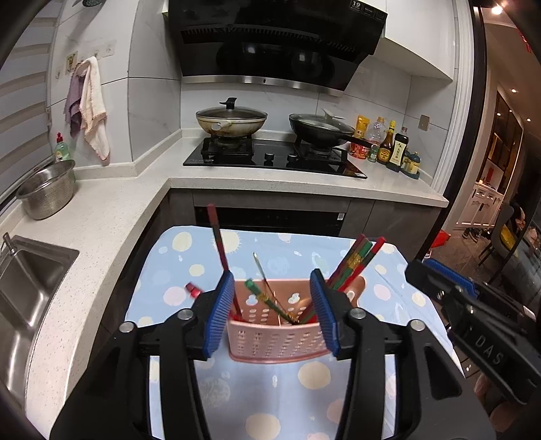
I'm wondering how far the red chopstick at column 219, row 243 is from the pink perforated utensil holder at column 274, row 337.
Estimated: 127 millimetres.
How far does the thin metal utensil at column 262, row 271 sit from the surface at column 245, row 264?
The distance is about 42 millimetres.
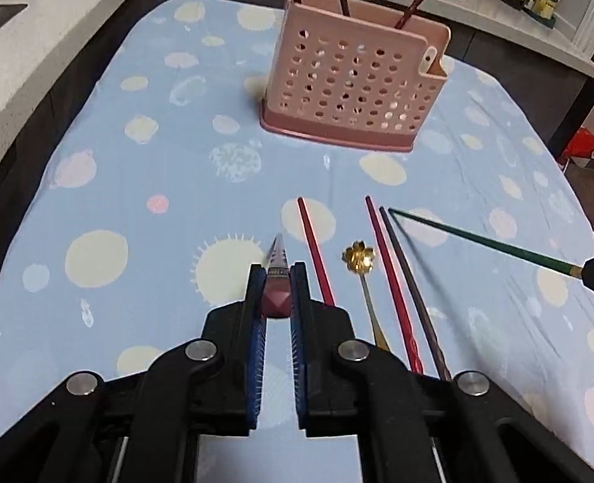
I'm wondering how far the surface at column 167, row 476 is from the dotted tablecloth at column 124, row 206.
Estimated: 290 millimetres.
How far does the surface at column 116, row 187 sit from the surface at column 59, row 56?
The distance is about 191 millimetres.
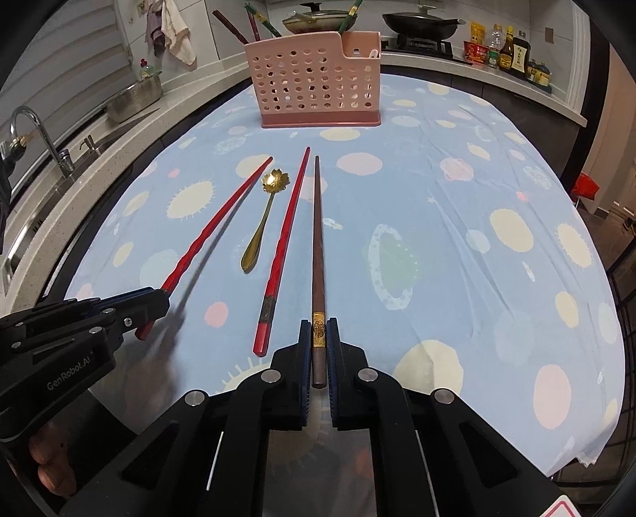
I'm wondering how far the pink perforated utensil holder at column 314, row 80 is from the bench at column 457, row 223.
Estimated: 257 millimetres.
How far does the gold flower-bowled spoon at column 262, row 223 sit from the dark brown chopstick at column 318, row 247?
The distance is about 61 millimetres.
